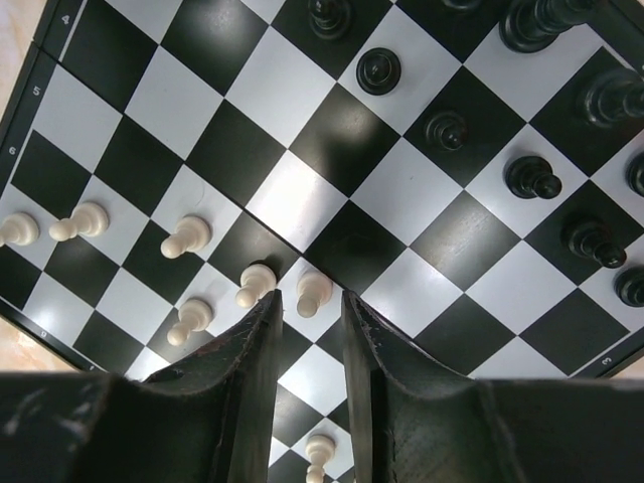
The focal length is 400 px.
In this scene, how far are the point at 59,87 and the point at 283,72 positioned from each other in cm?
9.6

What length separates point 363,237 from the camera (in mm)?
166

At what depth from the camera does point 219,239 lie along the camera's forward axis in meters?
0.18

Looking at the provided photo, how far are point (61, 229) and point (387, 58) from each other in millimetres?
145

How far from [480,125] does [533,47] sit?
1.12 inches

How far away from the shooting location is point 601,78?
13.0cm

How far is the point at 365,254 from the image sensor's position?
0.17 meters

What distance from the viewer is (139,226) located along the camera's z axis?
0.591 feet

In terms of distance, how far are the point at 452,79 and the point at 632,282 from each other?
106mm

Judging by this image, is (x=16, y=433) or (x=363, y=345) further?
(x=363, y=345)

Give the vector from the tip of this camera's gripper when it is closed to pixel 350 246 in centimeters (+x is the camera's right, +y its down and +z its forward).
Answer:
(1.6, -2.0, 1.8)

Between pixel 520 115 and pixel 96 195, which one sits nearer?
pixel 520 115

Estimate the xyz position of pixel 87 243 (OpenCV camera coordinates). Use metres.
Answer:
(-0.113, -0.001, 0.188)

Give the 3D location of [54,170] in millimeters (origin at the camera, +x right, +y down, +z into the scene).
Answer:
(-121, -34, 177)

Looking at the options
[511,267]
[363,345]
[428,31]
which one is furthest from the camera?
[511,267]

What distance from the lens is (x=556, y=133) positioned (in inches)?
5.56

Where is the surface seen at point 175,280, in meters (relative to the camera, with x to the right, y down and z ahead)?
(-0.069, 0.017, 0.187)

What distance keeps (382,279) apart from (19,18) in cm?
19.6

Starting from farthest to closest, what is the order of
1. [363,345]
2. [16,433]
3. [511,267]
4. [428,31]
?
[511,267]
[428,31]
[363,345]
[16,433]

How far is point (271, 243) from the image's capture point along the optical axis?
0.17 m

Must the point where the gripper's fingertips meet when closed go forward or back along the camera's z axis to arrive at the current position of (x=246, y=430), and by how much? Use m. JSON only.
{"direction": "back", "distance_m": 0.077}

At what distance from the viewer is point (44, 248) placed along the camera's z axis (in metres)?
0.19

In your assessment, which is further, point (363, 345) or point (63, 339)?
point (63, 339)

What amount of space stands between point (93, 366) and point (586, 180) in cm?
25.2

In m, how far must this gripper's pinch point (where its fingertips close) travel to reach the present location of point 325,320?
0.04

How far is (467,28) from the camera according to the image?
0.13m

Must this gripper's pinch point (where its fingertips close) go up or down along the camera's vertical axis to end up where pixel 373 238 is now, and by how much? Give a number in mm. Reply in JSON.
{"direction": "up", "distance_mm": 23}
